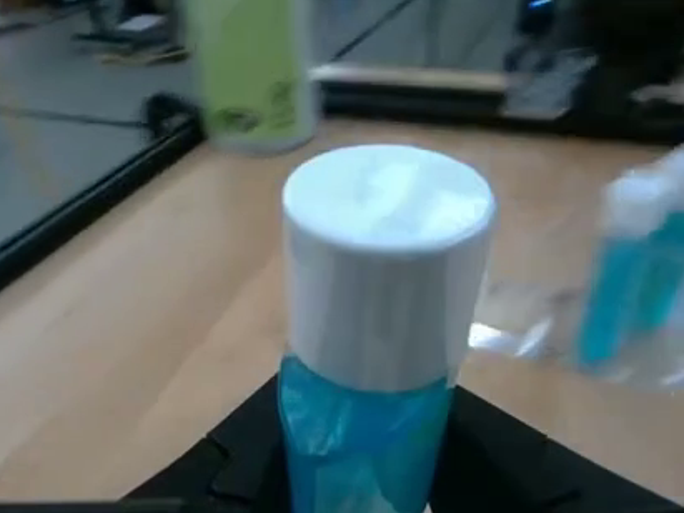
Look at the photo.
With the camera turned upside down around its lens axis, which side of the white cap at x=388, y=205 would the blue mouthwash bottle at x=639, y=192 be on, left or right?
left

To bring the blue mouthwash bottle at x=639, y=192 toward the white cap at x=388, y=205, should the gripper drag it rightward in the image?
no

